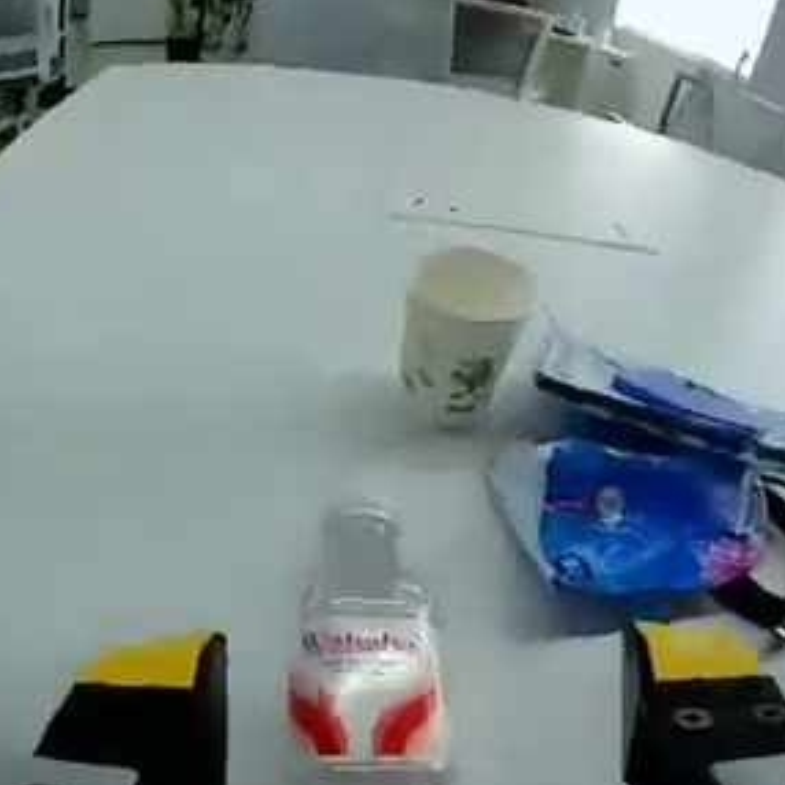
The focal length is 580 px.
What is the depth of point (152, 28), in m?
3.79
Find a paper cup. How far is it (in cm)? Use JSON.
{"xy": [470, 297], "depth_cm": 28.1}
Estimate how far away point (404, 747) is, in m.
0.14
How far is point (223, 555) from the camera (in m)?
0.23
